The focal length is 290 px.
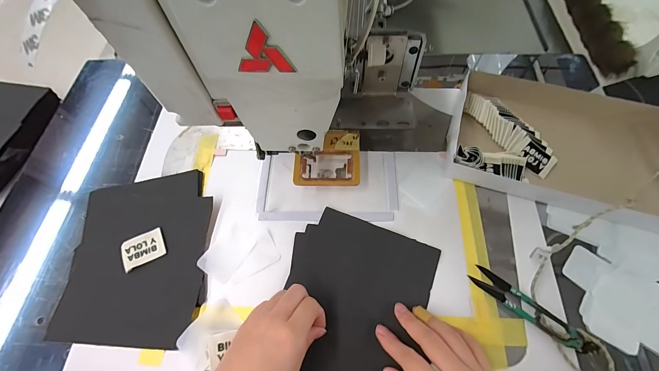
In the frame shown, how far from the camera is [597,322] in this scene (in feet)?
0.94

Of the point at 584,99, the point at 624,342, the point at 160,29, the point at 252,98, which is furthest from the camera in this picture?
the point at 584,99

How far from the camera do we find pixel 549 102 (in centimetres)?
42.7

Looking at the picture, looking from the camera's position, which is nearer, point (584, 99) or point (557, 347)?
point (557, 347)

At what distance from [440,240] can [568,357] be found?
15.1 cm

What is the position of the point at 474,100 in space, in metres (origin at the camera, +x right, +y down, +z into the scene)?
(0.202, -0.118, 0.403)

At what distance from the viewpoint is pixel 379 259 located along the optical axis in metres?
0.32

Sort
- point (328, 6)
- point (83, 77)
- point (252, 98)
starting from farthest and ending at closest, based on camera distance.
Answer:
point (83, 77) → point (252, 98) → point (328, 6)

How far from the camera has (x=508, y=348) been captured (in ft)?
0.91

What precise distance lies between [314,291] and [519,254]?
22.7 centimetres

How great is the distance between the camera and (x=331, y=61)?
18.7 cm

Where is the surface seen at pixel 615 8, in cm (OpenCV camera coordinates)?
(51.6, -31.9, 52.1)

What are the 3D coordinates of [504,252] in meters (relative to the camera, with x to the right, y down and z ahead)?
(0.194, 0.074, 0.320)

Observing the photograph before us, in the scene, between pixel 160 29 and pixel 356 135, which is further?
pixel 356 135

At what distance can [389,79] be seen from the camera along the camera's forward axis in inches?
14.44

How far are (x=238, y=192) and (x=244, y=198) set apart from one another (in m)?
0.01

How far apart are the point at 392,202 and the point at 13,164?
1.742 ft

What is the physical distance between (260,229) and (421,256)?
7.38 inches

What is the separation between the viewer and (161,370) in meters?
0.28

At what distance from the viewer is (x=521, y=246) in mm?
322

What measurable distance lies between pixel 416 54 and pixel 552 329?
0.32 meters

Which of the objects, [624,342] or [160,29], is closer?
[160,29]

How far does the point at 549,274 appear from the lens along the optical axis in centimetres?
31.0
